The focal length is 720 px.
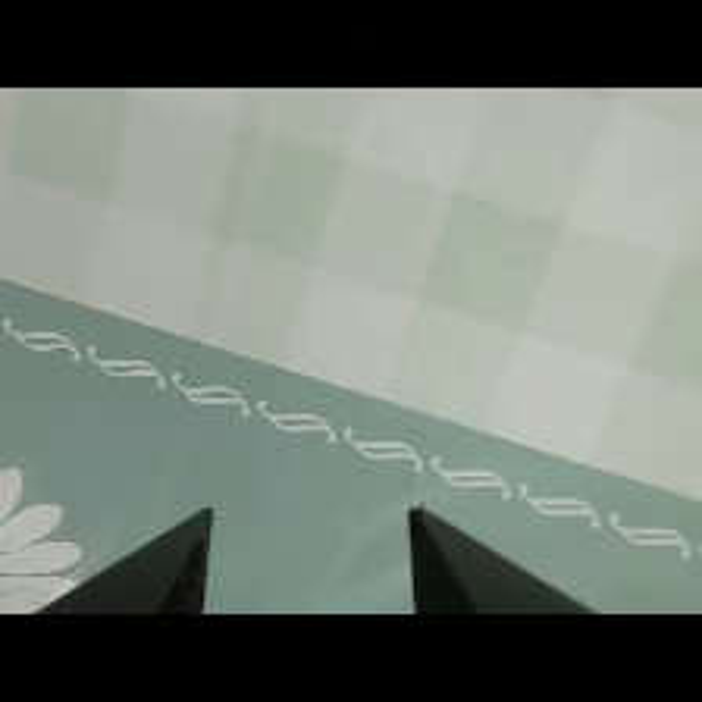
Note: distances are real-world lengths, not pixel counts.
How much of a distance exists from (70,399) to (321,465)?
10.5 centimetres

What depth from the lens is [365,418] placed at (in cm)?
27.6

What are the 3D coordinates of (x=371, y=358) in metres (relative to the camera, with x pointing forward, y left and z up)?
(0.269, -0.025, 0.012)

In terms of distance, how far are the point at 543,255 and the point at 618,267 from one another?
26mm

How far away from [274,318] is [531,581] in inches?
5.96

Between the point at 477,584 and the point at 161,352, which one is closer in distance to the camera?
the point at 477,584

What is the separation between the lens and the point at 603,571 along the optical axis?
27.9cm

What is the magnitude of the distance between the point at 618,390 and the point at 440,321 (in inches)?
2.70

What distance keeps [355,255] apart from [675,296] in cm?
11.1

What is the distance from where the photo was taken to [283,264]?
26.4 centimetres

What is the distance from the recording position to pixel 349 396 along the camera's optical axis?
0.27 metres

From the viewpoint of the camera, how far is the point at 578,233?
24.7cm

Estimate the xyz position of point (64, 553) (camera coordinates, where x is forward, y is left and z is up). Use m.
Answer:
(0.310, 0.104, -0.070)

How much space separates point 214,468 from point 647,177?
0.618 feet

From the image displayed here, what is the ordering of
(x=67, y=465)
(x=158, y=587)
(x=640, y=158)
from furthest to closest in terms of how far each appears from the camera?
(x=67, y=465)
(x=640, y=158)
(x=158, y=587)

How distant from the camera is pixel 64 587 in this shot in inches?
12.37

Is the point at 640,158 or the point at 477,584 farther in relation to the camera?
the point at 640,158

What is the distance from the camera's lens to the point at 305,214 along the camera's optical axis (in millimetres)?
258

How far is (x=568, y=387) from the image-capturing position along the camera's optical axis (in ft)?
0.86

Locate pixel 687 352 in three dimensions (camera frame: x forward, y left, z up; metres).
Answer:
(0.252, -0.134, 0.014)

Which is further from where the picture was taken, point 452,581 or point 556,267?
point 556,267

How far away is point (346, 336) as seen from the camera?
26.8 centimetres

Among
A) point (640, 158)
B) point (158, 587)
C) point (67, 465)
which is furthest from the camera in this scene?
point (67, 465)
